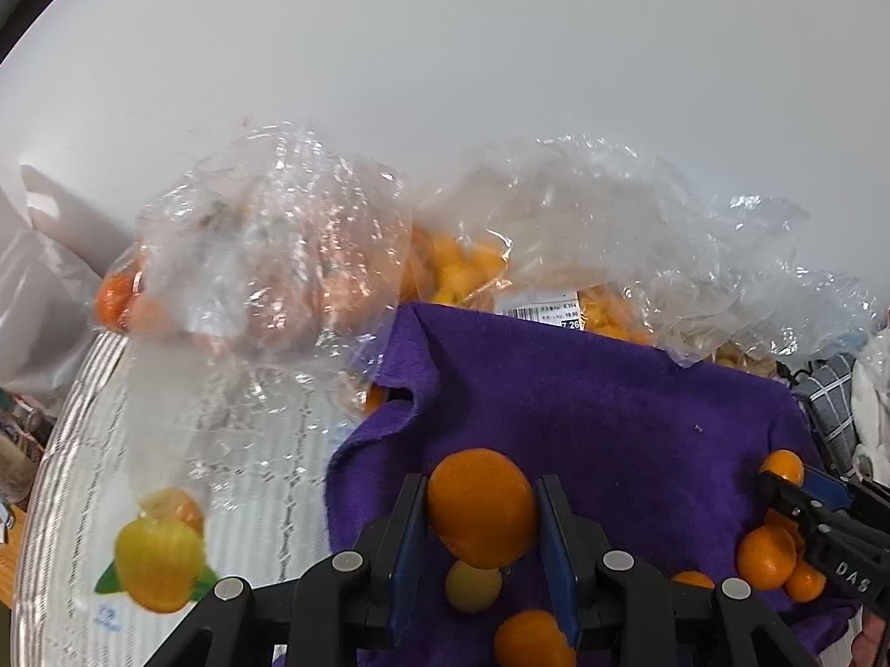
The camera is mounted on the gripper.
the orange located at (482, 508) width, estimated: 0.030 m
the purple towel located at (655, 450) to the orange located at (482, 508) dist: 0.177 m
